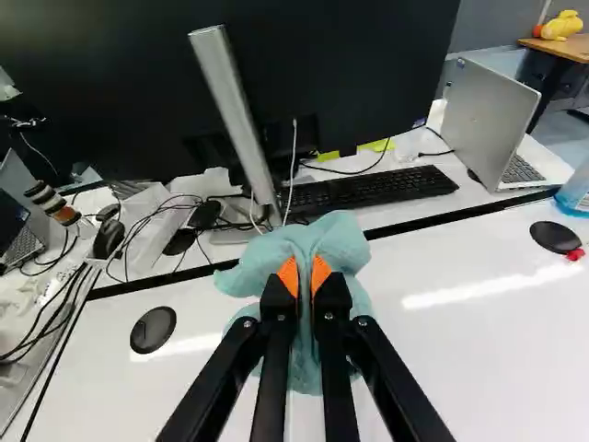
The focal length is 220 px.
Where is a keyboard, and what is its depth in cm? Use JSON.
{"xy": [373, 191], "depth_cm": 54.9}
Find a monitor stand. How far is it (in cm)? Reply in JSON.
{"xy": [235, 110], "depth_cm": 31.7}
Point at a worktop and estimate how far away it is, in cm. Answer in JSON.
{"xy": [460, 342], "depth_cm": 33.6}
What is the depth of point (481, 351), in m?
0.324
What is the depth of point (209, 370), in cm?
9.9
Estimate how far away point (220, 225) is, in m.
0.538
